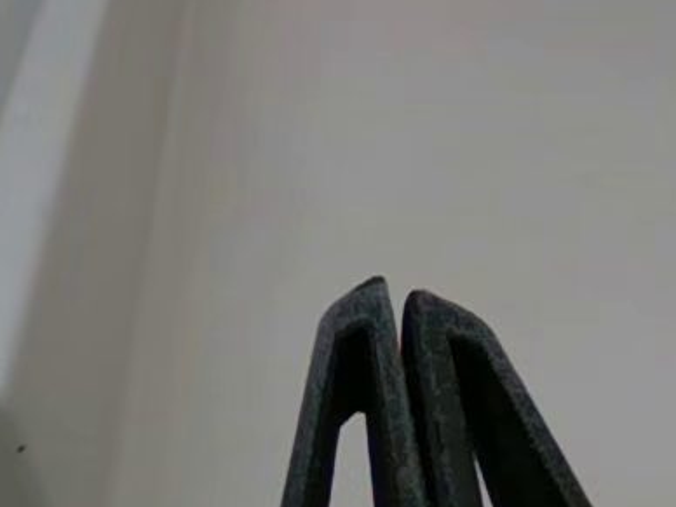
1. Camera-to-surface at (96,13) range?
approx. 0.256 m
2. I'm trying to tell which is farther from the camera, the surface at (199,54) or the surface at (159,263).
the surface at (199,54)
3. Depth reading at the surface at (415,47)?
approx. 0.345 m
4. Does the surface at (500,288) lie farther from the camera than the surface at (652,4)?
no
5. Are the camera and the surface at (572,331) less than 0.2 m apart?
no
